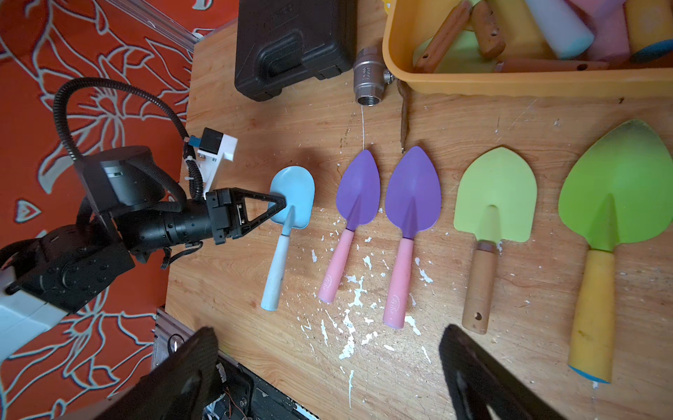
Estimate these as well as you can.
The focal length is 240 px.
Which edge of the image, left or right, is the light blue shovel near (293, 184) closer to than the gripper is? Left.
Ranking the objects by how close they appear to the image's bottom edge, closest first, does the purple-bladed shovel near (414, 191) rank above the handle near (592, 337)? No.
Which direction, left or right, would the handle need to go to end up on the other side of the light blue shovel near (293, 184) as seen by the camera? Left.
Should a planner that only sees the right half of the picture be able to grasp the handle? Yes.
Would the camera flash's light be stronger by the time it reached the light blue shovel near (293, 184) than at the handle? No.
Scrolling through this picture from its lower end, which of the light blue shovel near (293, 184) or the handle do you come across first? The handle.
